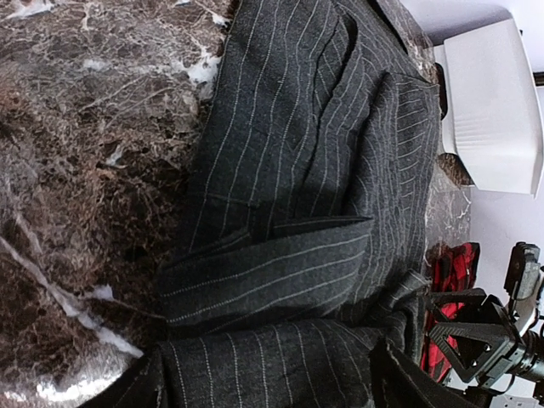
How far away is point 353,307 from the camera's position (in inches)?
7.40

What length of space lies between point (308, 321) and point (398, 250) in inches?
4.97

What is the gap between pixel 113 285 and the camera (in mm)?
105

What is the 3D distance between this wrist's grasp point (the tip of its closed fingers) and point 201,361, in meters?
0.03

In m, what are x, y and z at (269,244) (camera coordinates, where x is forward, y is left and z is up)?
(0.122, -0.002, -0.016)

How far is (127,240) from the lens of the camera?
4.29 inches

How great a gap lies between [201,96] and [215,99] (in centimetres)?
1.0

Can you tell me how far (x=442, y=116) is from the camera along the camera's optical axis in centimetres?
41.0

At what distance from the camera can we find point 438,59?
0.41 metres

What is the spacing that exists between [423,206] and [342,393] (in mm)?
221

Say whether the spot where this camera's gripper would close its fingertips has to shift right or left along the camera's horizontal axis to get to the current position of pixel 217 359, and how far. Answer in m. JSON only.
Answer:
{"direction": "left", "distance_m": 0.020}

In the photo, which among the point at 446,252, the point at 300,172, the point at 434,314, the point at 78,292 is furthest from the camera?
the point at 446,252

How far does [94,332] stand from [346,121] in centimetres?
19.0

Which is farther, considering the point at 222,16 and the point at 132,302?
the point at 222,16

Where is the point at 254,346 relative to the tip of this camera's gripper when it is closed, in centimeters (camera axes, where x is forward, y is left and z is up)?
(1.6, 0.7, -0.3)

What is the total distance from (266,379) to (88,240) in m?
0.09

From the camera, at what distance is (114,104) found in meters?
0.10

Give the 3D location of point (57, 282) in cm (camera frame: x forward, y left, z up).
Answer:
(8.9, 7.9, -3.0)

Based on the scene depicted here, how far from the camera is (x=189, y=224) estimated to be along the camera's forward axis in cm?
12.0

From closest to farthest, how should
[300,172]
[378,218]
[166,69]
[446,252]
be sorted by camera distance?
[166,69] → [300,172] → [378,218] → [446,252]

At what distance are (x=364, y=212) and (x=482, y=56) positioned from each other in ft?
1.37

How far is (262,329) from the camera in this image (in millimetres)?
117

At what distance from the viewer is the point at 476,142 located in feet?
1.17

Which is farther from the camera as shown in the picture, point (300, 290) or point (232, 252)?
point (300, 290)

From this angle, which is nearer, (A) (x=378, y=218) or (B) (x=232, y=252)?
(B) (x=232, y=252)

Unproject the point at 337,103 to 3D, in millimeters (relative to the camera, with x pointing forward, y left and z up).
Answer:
(178, -48, 66)

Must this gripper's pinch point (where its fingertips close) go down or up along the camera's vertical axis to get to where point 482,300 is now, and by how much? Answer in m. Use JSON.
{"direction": "down", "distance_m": 0.053}
